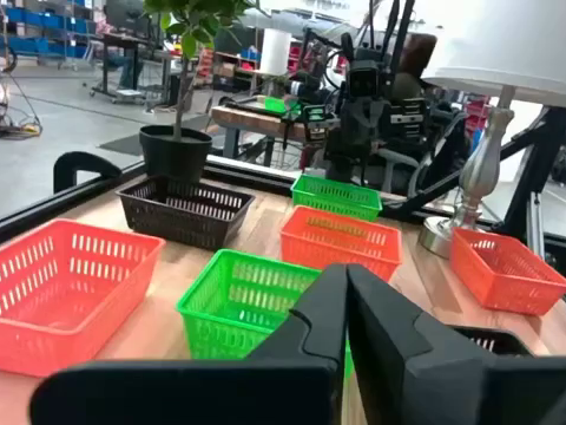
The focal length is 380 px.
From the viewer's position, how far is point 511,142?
2.190ft

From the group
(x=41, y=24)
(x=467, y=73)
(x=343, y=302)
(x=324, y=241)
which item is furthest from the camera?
(x=41, y=24)

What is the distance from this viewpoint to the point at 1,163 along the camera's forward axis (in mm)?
3016

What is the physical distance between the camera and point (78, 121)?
14.869ft

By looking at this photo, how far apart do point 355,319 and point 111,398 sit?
0.195 ft

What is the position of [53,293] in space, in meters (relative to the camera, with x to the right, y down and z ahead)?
(-0.220, 0.078, 0.384)

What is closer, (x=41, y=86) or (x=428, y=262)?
(x=428, y=262)

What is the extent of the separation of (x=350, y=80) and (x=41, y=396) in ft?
2.129

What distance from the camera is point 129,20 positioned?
16.850 ft

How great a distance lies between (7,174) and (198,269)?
9.929 feet

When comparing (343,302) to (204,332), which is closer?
(343,302)

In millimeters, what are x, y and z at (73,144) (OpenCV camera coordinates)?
(-1950, -635, 3736)

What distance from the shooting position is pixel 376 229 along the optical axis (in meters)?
0.575

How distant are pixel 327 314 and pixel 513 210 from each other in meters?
0.784

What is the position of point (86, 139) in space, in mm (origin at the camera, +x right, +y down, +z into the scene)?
(-1925, -715, 3923)

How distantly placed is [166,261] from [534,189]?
665mm

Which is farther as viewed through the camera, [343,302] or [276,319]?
[276,319]

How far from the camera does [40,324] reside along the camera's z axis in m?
0.347

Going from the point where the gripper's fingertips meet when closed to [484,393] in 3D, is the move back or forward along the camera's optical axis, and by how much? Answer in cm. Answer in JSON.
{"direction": "back", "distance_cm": 7.2}

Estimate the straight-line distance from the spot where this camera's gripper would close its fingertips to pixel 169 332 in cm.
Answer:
29.3

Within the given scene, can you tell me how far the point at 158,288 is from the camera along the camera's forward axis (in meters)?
0.419

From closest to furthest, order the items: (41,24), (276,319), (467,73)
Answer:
(276,319), (467,73), (41,24)

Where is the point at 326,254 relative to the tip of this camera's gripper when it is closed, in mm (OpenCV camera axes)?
(38, 35, 392)

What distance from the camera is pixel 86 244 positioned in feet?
1.331

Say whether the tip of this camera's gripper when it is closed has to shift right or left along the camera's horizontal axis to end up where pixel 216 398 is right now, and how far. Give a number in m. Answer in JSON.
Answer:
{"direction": "left", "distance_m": 0.025}

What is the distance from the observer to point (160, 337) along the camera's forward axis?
0.352 m

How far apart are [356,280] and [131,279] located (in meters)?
0.299
